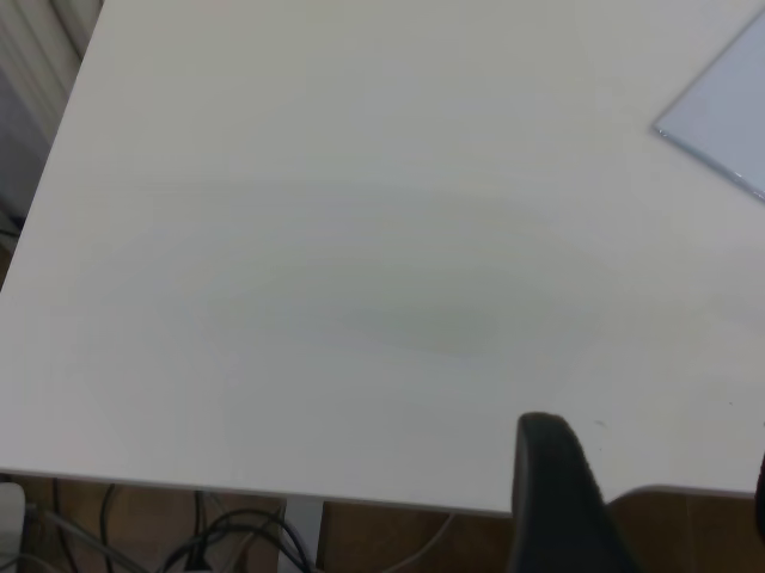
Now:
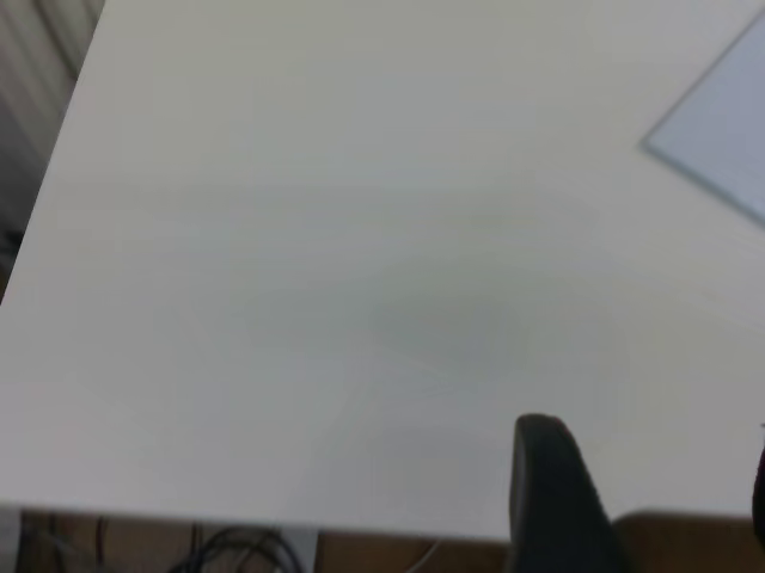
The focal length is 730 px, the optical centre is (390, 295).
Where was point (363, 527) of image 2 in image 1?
[364, 499]
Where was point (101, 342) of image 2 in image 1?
[106, 312]
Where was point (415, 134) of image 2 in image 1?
[423, 113]
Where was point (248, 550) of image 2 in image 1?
[251, 533]
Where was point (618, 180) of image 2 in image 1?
[625, 162]
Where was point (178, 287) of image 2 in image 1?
[184, 260]
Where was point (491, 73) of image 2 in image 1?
[501, 53]
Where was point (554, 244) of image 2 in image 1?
[559, 224]
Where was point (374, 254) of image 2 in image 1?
[380, 232]
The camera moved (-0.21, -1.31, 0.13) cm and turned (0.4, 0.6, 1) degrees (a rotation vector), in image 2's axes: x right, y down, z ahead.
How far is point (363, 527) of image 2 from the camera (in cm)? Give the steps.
In image 1: (364, 499)
Lens distortion: small
Corrected for the turn = (364, 499) rotated by (-0.4, -0.6, -1) degrees = (360, 505)
Shift in y = 505 − 527 = -22 px
Pixels from centre = 505 − 295 = 210 px
Depth = (focal length × move down − pixels from centre × move ahead) ÷ shift = (730 × (-1.31) − 210 × 0.13) ÷ (-22) = (-956.3 − 27.3) ÷ (-22) = -983.6 ÷ (-22) = 44.7 cm
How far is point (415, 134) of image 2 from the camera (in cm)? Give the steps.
In image 1: (423, 113)
Lens distortion: small
Corrected for the turn = (423, 113) rotated by (-0.4, -0.6, -1) degrees = (412, 118)
Shift in y = 118 − 134 = -16 px
Pixels from centre = 118 − 295 = -177 px
Depth = (focal length × move down − pixels from centre × move ahead) ÷ shift = (730 × (-1.31) − (-177) × 0.13) ÷ (-16) = (-956.3 − (-23.01)) ÷ (-16) = -933.29 ÷ (-16) = 58.3 cm
